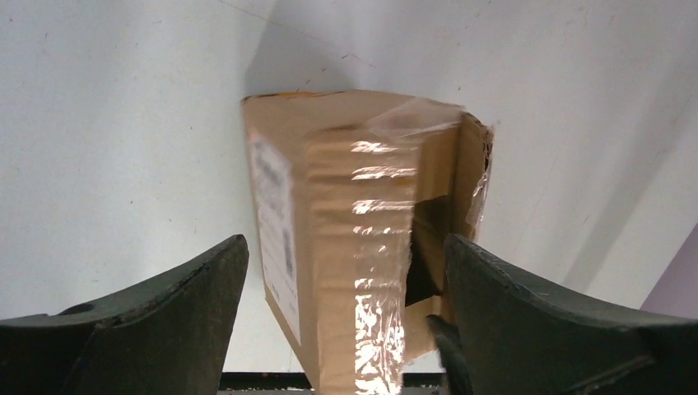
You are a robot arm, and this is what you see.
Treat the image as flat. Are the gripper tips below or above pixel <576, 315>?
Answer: above
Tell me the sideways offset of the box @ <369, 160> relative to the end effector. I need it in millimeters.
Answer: 11 millimetres to the right
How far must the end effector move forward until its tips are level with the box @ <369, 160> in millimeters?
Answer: 35 millimetres
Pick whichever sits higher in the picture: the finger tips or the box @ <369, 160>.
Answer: the box @ <369, 160>
